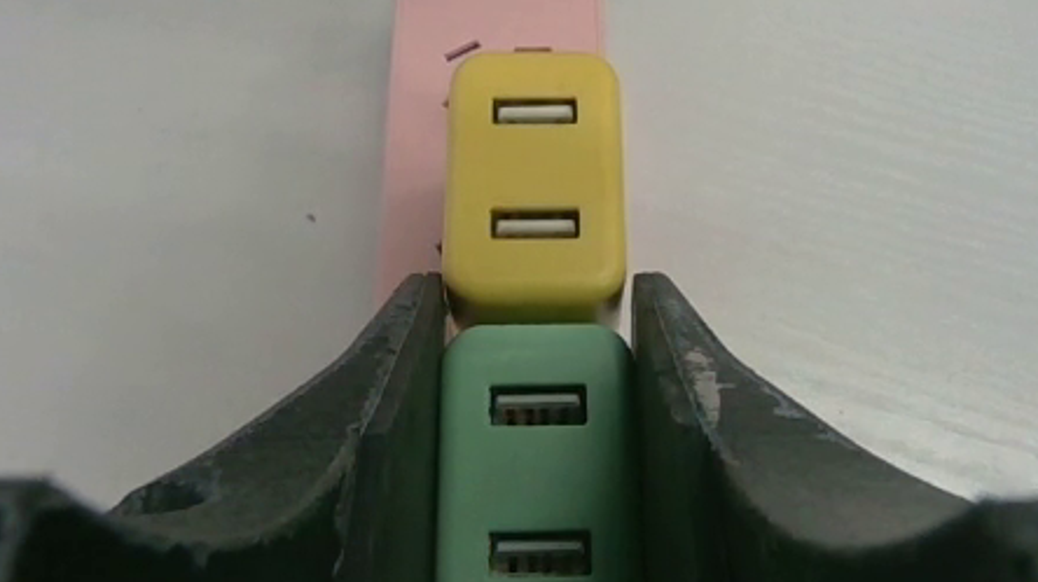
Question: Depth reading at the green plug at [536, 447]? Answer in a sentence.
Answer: The distance between the camera and the green plug at [536, 447] comes out to 12.5 cm.

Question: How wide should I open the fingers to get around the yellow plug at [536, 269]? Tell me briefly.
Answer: The yellow plug at [536, 269] is roughly 2.4 cm across.

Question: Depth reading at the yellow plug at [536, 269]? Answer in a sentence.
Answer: Seen from the camera, the yellow plug at [536, 269] lies at a depth of 13.7 cm.

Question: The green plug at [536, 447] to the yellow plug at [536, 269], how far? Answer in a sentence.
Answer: The real-world distance between the green plug at [536, 447] and the yellow plug at [536, 269] is approximately 2.4 cm.

